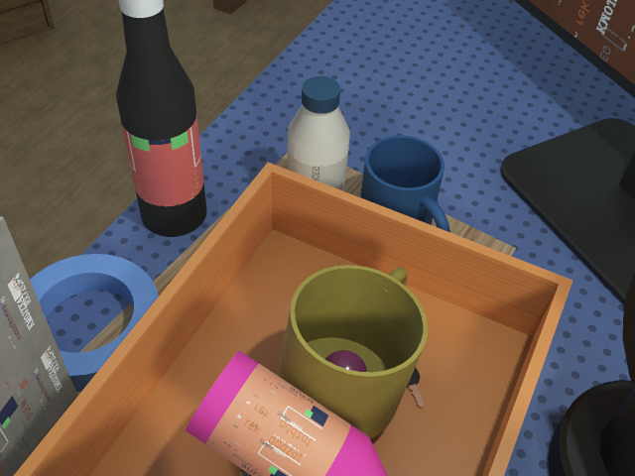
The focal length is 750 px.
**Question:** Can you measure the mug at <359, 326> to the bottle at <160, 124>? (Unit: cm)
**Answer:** approximately 21.5 centimetres

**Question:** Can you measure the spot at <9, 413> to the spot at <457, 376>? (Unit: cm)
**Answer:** approximately 32.3 centimetres

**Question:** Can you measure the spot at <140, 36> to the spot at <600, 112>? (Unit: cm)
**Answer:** approximately 51.3 centimetres

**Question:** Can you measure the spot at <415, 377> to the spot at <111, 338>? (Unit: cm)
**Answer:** approximately 24.2 centimetres

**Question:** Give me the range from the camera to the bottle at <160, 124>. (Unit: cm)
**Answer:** approximately 56.6 centimetres

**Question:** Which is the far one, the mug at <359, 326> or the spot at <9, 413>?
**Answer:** the mug at <359, 326>

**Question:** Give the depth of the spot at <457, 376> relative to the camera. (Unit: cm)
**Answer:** approximately 58.0 centimetres

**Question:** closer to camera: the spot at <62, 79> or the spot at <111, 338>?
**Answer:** the spot at <111, 338>

